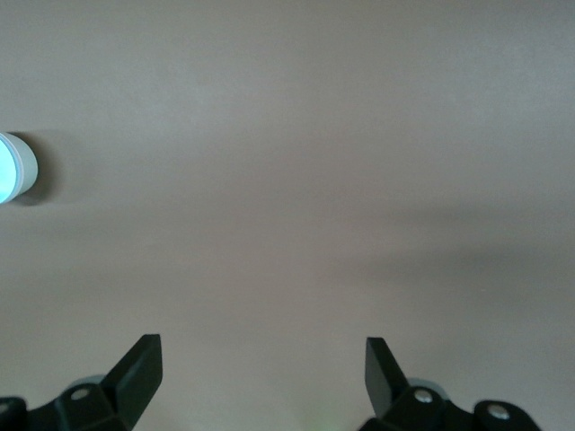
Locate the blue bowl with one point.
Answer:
(12, 169)

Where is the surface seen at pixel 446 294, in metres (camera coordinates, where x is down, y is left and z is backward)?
(0.126, -0.257, -0.565)

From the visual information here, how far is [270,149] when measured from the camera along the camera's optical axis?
0.54 metres

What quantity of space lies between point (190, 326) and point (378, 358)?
546mm

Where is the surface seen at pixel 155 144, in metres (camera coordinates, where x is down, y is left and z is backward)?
(-0.115, 0.211, -0.547)

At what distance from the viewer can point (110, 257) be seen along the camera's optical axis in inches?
23.36

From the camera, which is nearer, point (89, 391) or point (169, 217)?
point (89, 391)

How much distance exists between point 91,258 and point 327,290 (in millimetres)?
409

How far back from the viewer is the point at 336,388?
61.6 cm

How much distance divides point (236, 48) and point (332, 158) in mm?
216

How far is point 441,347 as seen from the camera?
1.920ft

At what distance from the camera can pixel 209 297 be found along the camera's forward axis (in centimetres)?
59.6

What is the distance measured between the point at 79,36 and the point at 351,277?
565mm

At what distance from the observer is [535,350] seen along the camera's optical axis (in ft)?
1.89

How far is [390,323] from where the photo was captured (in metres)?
0.58

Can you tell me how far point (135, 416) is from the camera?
125 mm

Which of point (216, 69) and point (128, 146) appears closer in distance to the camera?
point (216, 69)

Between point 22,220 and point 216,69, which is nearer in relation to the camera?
point 216,69
